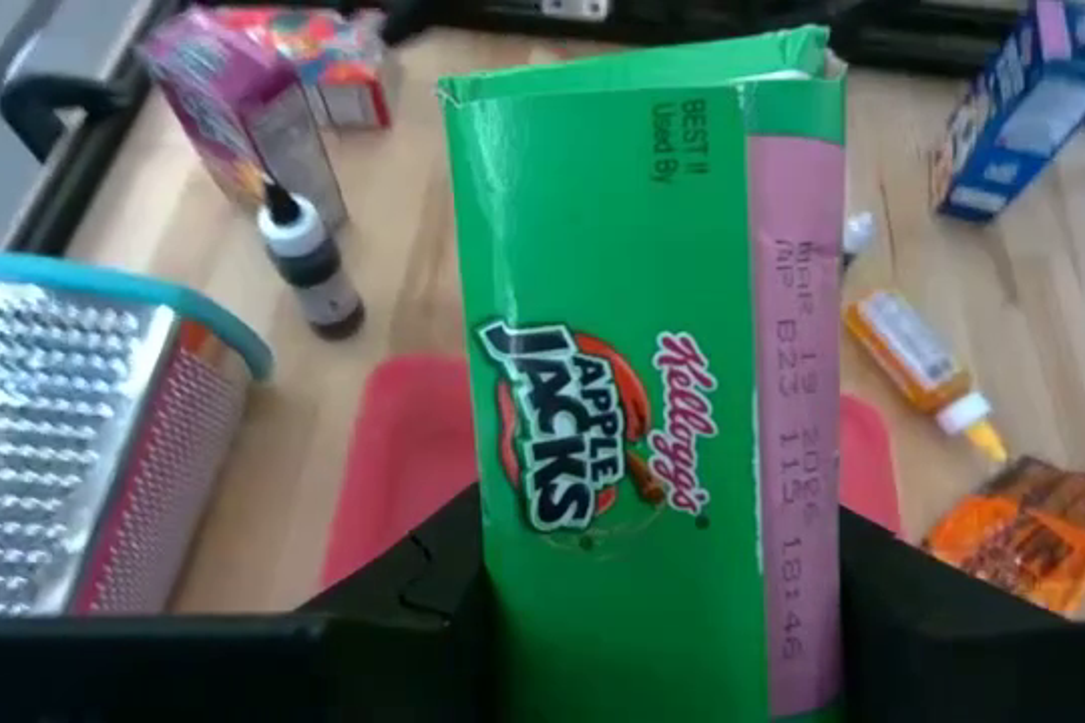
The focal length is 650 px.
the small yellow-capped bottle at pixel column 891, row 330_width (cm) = 3
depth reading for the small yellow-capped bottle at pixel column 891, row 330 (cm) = 38
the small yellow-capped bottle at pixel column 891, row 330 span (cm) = 12
